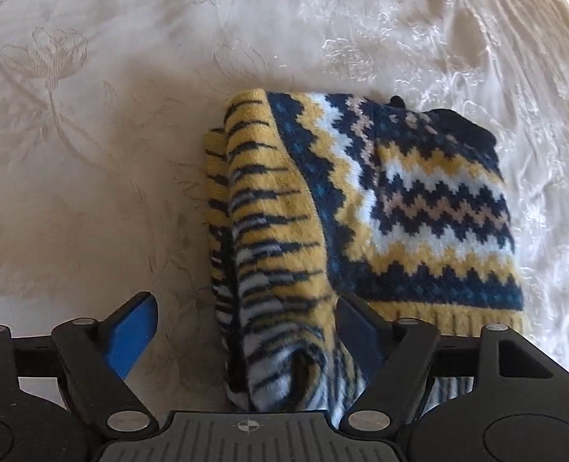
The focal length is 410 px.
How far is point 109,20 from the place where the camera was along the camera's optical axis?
8.47 inches

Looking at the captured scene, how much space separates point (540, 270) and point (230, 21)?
36.7 cm

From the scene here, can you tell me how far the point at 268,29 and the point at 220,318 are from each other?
0.681ft

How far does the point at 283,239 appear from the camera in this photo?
17.7cm

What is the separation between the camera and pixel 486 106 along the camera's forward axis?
0.403 meters

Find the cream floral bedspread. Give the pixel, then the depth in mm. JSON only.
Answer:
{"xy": [44, 73], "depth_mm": 183}

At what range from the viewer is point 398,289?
21.3 centimetres

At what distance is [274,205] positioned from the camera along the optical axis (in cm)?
18.4

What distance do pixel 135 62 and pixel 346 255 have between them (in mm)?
163

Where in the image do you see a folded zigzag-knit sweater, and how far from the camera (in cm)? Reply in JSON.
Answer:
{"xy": [405, 203], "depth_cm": 23.4}

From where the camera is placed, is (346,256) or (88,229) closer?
(88,229)

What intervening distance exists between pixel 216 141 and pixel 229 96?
0.124 feet

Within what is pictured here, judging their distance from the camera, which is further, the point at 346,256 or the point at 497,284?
the point at 497,284

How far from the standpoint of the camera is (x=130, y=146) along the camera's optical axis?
0.199m

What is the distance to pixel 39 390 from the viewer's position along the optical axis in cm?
13.9

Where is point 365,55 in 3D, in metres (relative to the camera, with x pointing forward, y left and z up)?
(0.323, -0.072, 0.149)

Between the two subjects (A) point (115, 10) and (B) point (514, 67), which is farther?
(B) point (514, 67)

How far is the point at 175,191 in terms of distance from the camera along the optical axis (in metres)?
0.205

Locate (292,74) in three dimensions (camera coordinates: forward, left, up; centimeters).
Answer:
(26.9, -0.7, 10.8)
